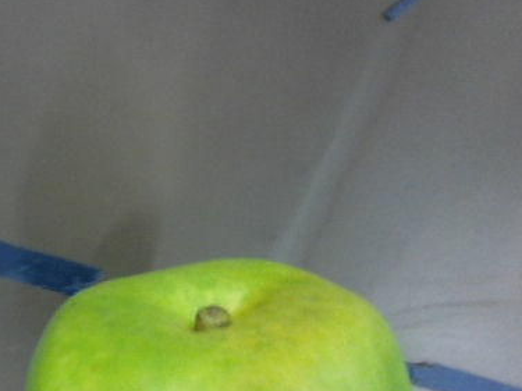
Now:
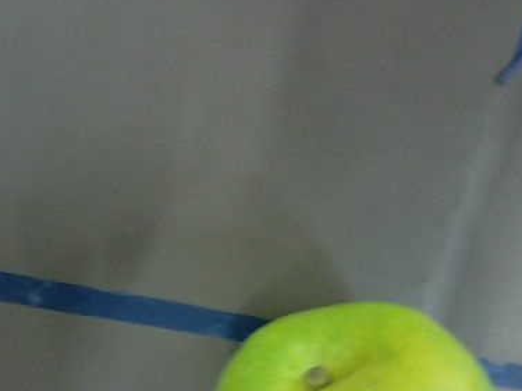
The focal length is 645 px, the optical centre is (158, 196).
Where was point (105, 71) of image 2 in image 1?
out of view
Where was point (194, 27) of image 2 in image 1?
out of view
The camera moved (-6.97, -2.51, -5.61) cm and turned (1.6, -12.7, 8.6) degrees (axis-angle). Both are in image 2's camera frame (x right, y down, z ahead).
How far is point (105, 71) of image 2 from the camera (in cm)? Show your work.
Same point in image 1: out of view, so can't triangulate
Depth ≈ 21.0 cm
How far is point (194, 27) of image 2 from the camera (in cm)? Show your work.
Same point in image 1: out of view, so can't triangulate
Depth ≈ 20.8 cm
